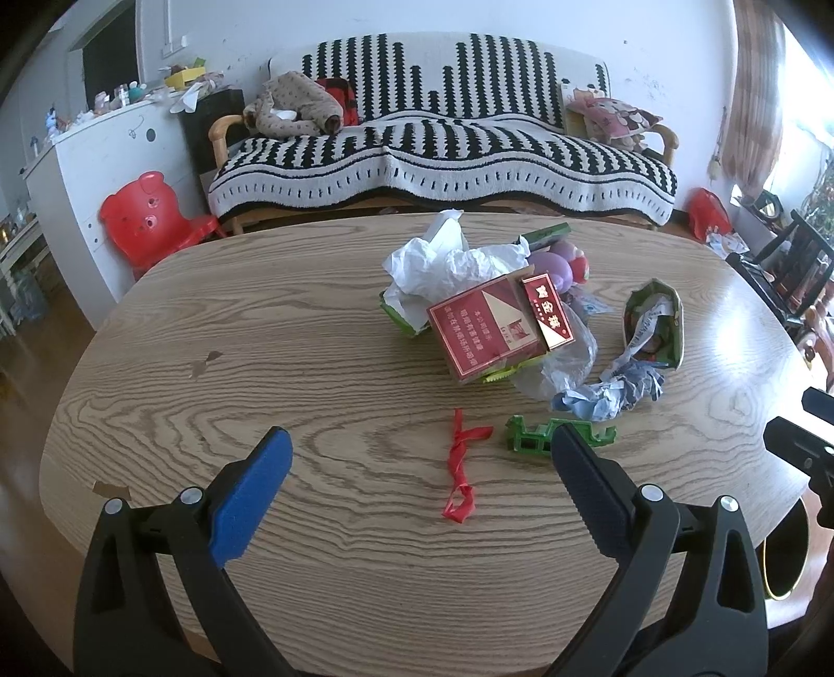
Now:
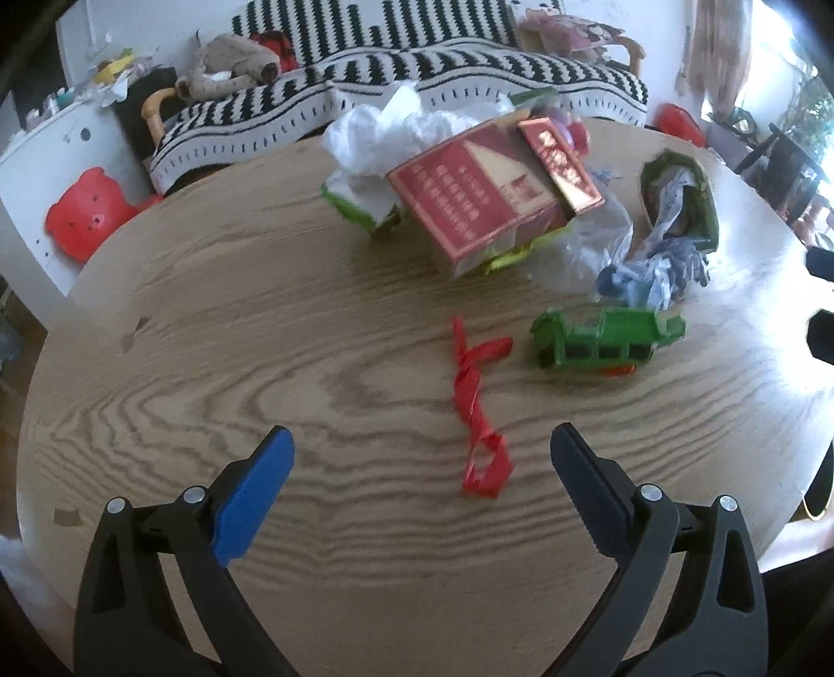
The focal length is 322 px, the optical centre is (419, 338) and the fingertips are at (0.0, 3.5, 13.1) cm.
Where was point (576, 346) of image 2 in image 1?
[530, 441]
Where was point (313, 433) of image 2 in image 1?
[353, 468]
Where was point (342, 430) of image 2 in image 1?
[372, 469]
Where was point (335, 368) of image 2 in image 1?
[373, 428]
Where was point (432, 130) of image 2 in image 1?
[464, 270]
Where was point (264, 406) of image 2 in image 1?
[319, 444]
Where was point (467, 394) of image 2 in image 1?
[456, 458]
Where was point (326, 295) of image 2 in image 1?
[371, 373]
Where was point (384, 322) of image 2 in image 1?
[410, 402]
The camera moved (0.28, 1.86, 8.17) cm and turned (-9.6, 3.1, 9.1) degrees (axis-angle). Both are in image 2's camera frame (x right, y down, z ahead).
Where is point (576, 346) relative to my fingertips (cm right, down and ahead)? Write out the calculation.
Match in image 1: (530, 441)
Lens distortion: small
Without the rotation = (530, 441) rotated by (9.6, -3.1, -9.1) degrees = (517, 367)
Disparity in x = 517 - 576 = -59 px
Pixels from centre = 517 - 419 = 98 px
Depth = (focal length * move right - pixels from centre * move ahead) / disparity = (322 * 0.28 - 98 * 8.17) / (-59) = (90.16 - 800.66) / (-59) = -710.5 / (-59) = 12.0 cm
Right of the camera: about 6.4 cm
Down from the camera: about 0.3 cm
Offset = (right, down, depth) - fingertips = (6.4, 0.3, 12.0) - (0.0, 3.5, 13.1) = (6.4, -3.2, -1.1) cm
Between the fingers? no
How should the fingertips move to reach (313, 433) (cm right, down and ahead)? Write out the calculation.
Match in image 1: (353, 468)
Lens distortion: small
Without the rotation = (353, 468) rotated by (9.6, -3.1, -9.1) degrees = (355, 419)
Disparity in x = 355 - 313 = 42 px
Pixels from centre = 355 - 419 = -64 px
Depth = (focal length * move right - pixels from centre * move ahead) / disparity = (322 * 0.28 - (-64) * 8.17) / 42 = (90.16 - (-522.88)) / 42 = 613.04 / 42 = 14.6 cm
Right of the camera: about -5.1 cm
Down from the camera: about 4.6 cm
Offset = (right, down, depth) - fingertips = (-5.1, 4.6, 14.6) - (0.0, 3.5, 13.1) = (-5.1, 1.1, 1.5) cm
Between the fingers? no
